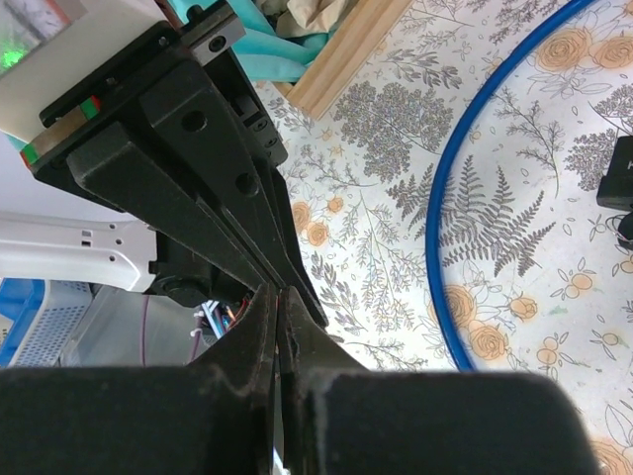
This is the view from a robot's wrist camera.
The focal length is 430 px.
distance from camera to the surface at <597, 222> - 33.3 cm
deeper object, the surface at <281, 307> vs the surface at <621, 328> - The surface at <621, 328>
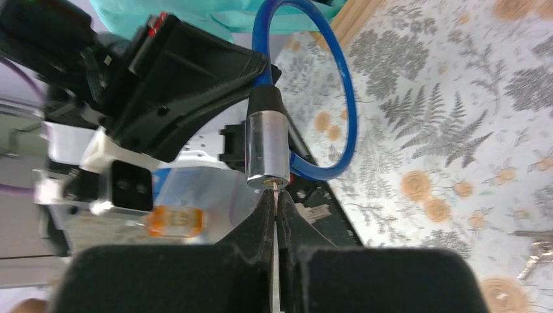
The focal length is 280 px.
distance from camera to the surface at <525, 105> - 29.7 cm
deeper object, the surface at <480, 254> vs the surface at <29, 94> - The surface at <29, 94>
